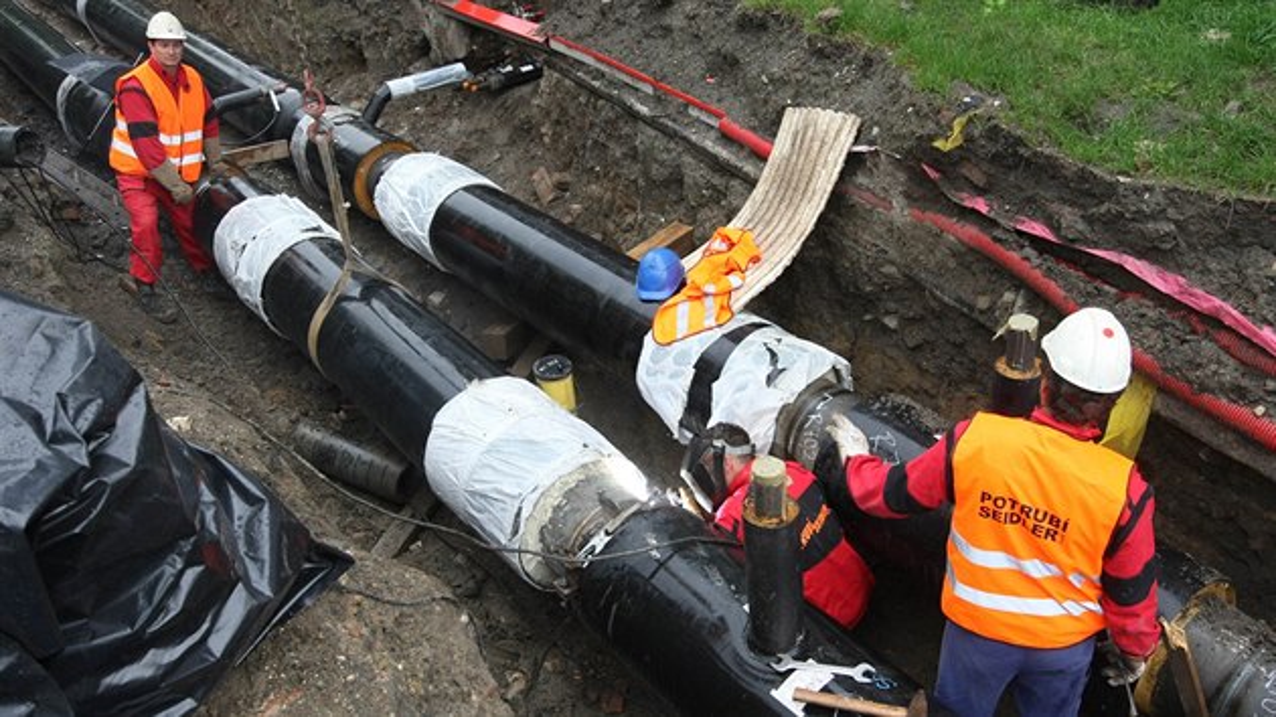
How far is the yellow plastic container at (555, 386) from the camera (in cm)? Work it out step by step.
Edge pixels: (563, 355), (563, 408)
Real size ≈ 29.0 cm
Size in the image = 408 - 355 = 53 px
Focal length ≈ 980 px
Distance from the camera = focal length * real size / size in the image = 980 * 29.0 / 53 = 536.2 cm
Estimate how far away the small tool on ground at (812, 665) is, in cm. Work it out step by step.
Edge pixels: (770, 664), (875, 672)
Real size ≈ 36.2 cm
Size in the image = sqrt((875 - 770)^2 + (672 - 664)^2) = 105 px
Distance from the camera = focal length * real size / size in the image = 980 * 36.2 / 105 = 337.9 cm
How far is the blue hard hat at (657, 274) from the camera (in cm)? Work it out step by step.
Edge pixels: (660, 246), (660, 302)
Real size ≈ 29.2 cm
Size in the image = 302 - 246 = 56 px
Distance from the camera = focal length * real size / size in the image = 980 * 29.2 / 56 = 511.0 cm
